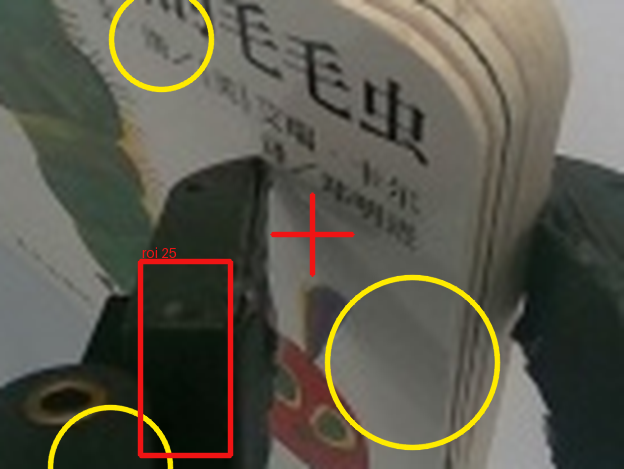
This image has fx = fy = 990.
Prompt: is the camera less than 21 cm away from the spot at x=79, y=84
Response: Yes.

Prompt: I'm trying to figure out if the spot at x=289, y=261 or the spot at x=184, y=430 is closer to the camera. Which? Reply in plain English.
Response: Of the spot at x=289, y=261 and the spot at x=184, y=430, the shallower in depth is the spot at x=184, y=430.

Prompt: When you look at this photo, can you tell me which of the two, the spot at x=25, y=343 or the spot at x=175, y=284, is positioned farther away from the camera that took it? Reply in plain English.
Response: In terms of distance to the camera, between the spot at x=25, y=343 and the spot at x=175, y=284 the larger belongs to the spot at x=25, y=343.

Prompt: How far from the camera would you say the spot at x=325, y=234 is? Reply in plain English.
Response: The spot at x=325, y=234 sits 10 cm from the camera.

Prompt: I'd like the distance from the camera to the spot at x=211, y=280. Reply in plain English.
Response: The range from the camera to the spot at x=211, y=280 is 8 cm.

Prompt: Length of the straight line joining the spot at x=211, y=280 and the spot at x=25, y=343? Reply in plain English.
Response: The spot at x=211, y=280 and the spot at x=25, y=343 sit about 14 cm from each other.

